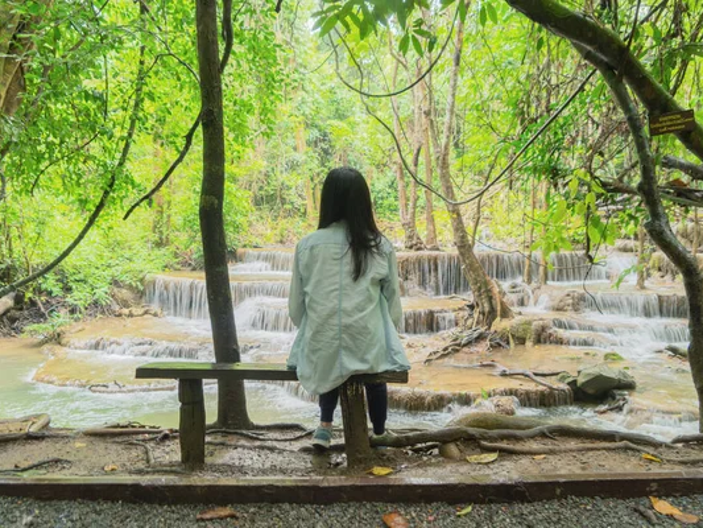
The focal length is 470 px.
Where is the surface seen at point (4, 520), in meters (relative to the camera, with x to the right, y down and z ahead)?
(-1.58, 1.17, 2.14)

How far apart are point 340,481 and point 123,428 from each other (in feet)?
7.36

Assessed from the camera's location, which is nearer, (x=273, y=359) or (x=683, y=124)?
(x=683, y=124)

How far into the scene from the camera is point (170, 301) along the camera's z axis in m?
13.7

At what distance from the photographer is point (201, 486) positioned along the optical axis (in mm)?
2239

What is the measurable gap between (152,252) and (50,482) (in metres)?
13.7

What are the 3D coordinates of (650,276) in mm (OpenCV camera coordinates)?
(9177, 384, 14508)

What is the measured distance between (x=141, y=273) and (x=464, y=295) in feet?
31.2

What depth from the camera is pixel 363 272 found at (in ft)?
8.12

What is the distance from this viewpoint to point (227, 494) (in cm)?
223

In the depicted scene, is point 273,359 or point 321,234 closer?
point 321,234

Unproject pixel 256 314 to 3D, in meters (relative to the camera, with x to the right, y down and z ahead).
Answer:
(-2.35, 1.26, 11.65)

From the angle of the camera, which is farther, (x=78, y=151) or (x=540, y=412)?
(x=540, y=412)

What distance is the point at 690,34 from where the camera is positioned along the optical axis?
2621mm

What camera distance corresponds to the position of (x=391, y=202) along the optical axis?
905 inches

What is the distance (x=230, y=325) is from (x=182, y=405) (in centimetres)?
88

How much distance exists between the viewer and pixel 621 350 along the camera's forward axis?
899 cm

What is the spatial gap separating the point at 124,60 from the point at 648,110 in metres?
6.15

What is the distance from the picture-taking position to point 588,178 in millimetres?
2574

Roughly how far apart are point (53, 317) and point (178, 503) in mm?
10475

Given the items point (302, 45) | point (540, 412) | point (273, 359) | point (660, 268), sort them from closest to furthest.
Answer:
1. point (540, 412)
2. point (273, 359)
3. point (660, 268)
4. point (302, 45)

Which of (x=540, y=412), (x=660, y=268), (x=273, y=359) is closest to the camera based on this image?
(x=540, y=412)

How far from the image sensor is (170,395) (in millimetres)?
7749
